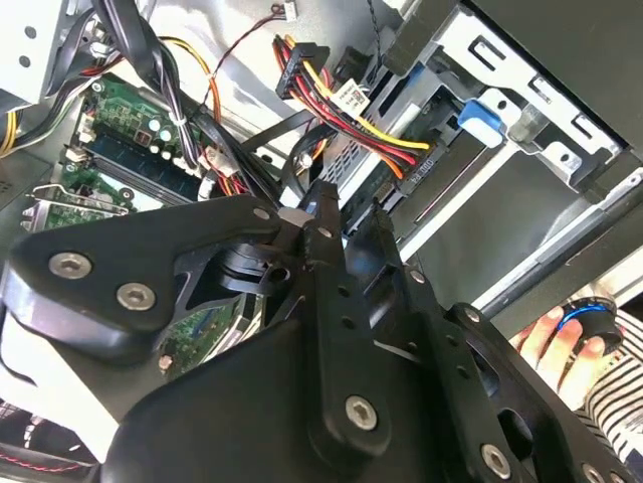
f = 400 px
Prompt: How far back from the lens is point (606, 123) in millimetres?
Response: 134

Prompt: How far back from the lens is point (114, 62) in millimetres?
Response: 243

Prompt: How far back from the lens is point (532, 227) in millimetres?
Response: 192

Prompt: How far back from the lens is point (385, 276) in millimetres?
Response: 130

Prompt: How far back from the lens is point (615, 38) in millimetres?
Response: 114

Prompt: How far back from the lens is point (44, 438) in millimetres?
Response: 298

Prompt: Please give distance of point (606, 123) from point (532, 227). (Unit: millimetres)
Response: 68

